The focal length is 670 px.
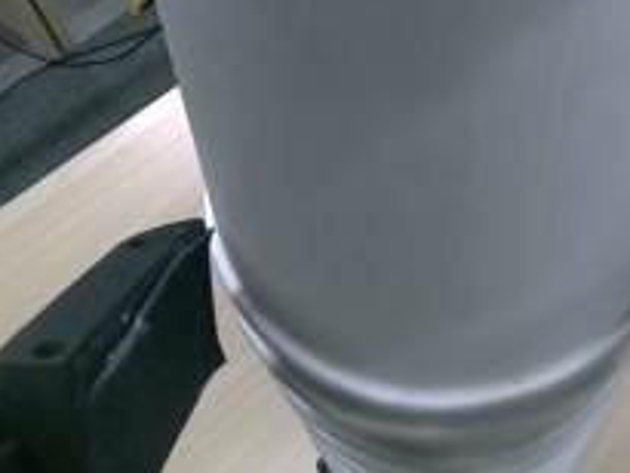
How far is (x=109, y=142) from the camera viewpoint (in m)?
0.534

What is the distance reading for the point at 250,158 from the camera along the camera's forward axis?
8.2 centimetres

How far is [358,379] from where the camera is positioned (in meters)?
0.107

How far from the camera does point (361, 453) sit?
0.429ft

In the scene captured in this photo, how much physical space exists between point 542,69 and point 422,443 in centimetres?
7.4

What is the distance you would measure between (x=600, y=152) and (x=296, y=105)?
1.28 inches

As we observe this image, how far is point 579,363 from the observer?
0.328ft

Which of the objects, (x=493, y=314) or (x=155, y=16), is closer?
(x=493, y=314)

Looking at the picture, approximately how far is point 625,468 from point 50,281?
378 mm

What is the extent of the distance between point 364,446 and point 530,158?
2.97 inches

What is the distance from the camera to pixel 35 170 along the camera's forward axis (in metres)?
1.435

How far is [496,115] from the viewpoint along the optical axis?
0.063 meters

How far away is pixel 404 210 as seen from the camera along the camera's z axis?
0.075 metres

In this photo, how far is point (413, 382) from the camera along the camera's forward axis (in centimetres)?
10.3

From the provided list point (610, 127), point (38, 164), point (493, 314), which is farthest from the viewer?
point (38, 164)

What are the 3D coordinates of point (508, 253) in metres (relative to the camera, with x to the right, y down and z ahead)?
(0.023, 0.002, 0.078)

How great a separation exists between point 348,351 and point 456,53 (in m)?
0.056

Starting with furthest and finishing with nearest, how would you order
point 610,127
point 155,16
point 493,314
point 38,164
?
point 155,16 → point 38,164 → point 493,314 → point 610,127

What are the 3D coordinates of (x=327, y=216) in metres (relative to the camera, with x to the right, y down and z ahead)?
(0.002, -0.002, 0.081)

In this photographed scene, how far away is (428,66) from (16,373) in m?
0.050

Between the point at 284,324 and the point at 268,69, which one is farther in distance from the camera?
the point at 284,324

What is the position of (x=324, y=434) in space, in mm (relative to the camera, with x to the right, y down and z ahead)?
(2, 40, 137)

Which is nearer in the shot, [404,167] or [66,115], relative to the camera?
[404,167]
